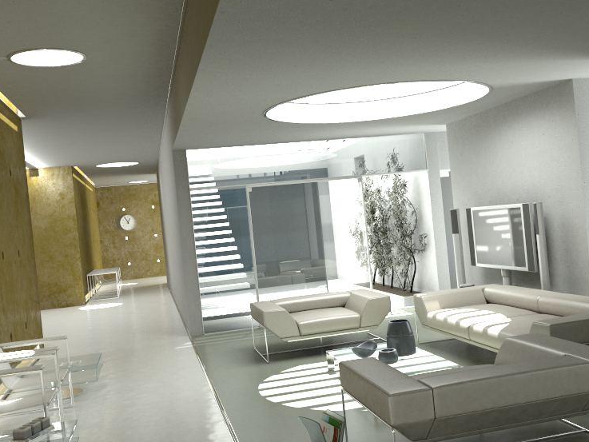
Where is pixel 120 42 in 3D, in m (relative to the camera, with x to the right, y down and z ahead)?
(-1.59, -1.63, 6.54)

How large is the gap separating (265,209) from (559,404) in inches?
273

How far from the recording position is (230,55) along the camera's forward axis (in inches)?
192

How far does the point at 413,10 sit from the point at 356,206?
22.0 ft

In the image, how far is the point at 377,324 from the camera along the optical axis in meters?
8.00

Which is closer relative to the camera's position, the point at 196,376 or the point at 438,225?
the point at 196,376

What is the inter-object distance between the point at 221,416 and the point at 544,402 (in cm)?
278

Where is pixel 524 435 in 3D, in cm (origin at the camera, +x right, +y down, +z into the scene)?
(149, 139, 455)

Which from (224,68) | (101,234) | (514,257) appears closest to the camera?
(224,68)

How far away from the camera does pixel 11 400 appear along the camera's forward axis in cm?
556

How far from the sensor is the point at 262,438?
5078 millimetres

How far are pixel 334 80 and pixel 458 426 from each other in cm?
329

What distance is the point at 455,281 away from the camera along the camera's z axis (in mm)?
11352

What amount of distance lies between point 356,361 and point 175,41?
3653 millimetres

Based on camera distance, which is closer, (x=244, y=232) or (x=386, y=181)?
(x=244, y=232)

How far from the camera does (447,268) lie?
1112cm

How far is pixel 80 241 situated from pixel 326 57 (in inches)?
524

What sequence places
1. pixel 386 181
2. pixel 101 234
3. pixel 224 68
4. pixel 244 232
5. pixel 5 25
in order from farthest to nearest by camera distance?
pixel 101 234
pixel 386 181
pixel 244 232
pixel 5 25
pixel 224 68

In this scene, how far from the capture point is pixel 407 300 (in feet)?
36.4

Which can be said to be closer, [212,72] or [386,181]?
[212,72]

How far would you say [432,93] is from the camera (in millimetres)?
8592

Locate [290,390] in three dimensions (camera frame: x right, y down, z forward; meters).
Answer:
(-0.04, 1.53, 6.42)

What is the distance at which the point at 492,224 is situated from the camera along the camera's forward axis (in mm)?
8684
